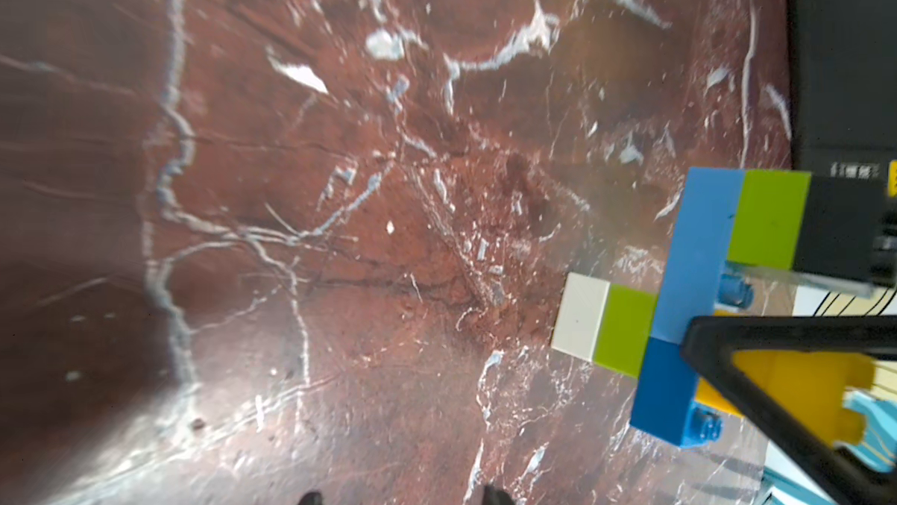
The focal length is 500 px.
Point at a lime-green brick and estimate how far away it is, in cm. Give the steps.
Pixel: (775, 190)
Edges: (758, 265), (779, 170)
Size in pixels = √((779 − 758)² + (265 − 170)²) = 97 px
True size ≈ 3.2 cm
Distance = focal length × true size ÷ size in pixels = 500 × 3.2 ÷ 97 = 16.5 cm
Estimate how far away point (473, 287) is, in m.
0.18
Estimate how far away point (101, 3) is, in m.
0.09
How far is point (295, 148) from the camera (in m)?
0.12
